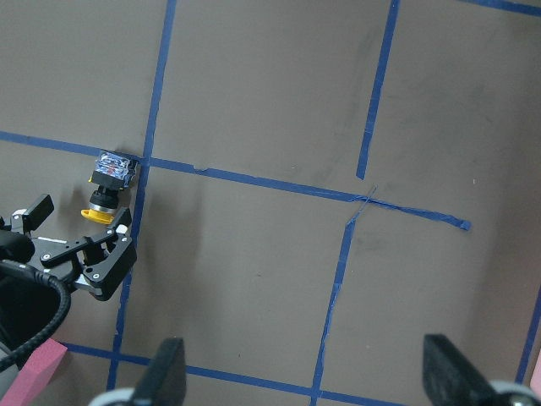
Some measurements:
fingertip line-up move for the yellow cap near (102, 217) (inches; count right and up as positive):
(-7.7, +0.6)
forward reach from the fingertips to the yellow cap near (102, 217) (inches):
10.4
